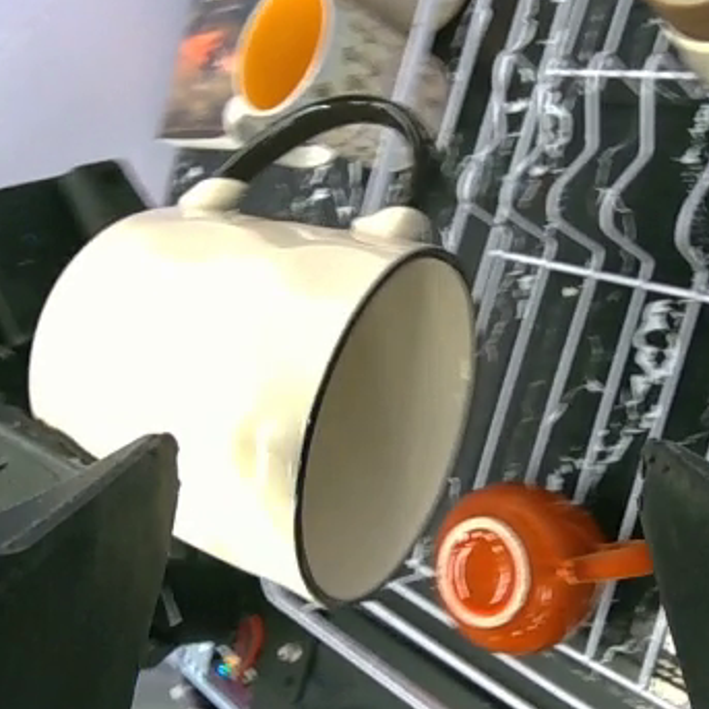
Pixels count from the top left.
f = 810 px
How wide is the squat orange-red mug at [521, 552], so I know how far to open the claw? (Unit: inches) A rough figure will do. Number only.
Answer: 3
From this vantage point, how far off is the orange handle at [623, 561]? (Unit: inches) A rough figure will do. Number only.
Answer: 14
